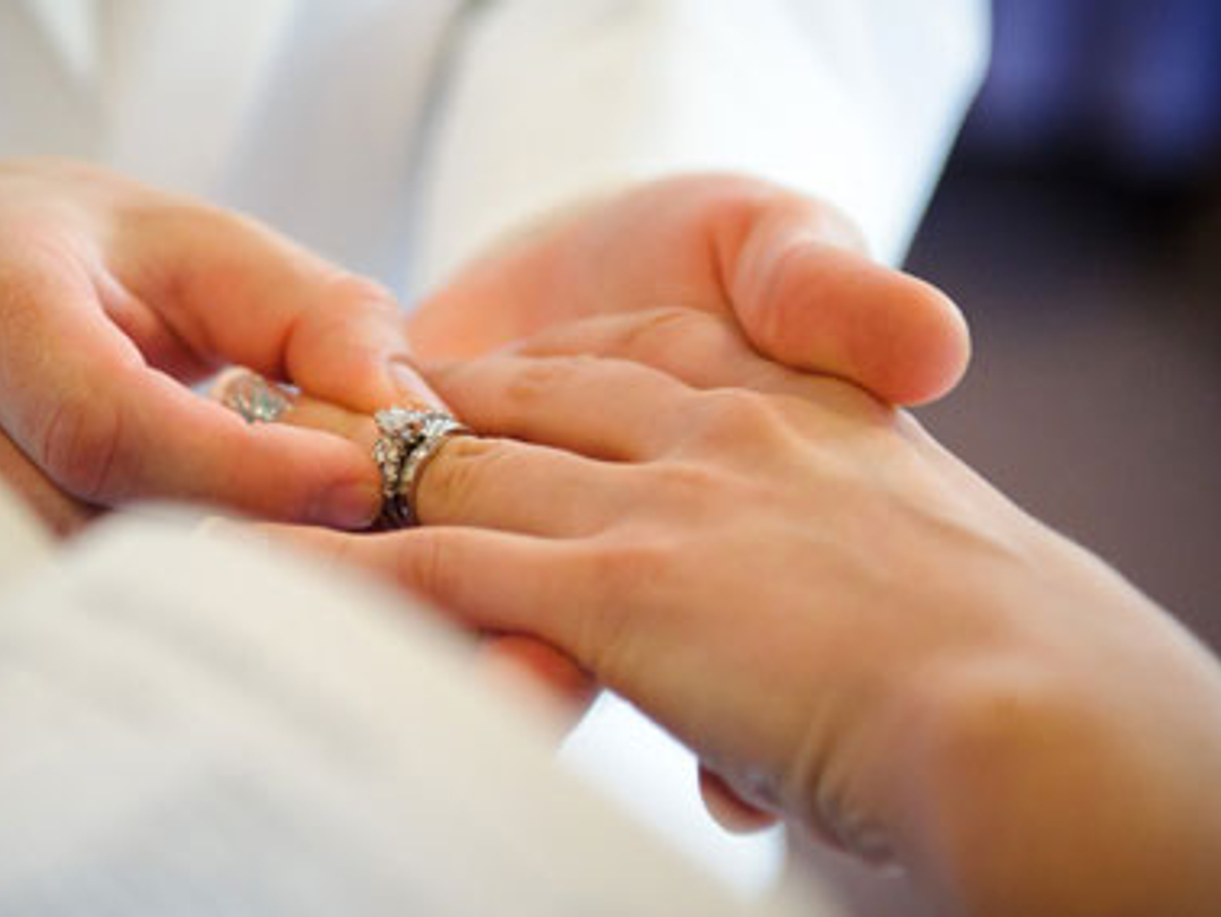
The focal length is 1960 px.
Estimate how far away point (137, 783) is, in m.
0.215
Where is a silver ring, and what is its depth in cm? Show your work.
Position in the image: (408, 456)
Opposite edges: (386, 527), (421, 411)
Span in the image = sqrt((421 - 386)^2 + (527 - 411)^2) = 121 px
Real span ≈ 2.2 cm
Distance from the camera = focal length * real span / span in the image = 1960 * 2.2 / 121 = 35.6 cm
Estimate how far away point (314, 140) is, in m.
0.530
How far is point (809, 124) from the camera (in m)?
0.499
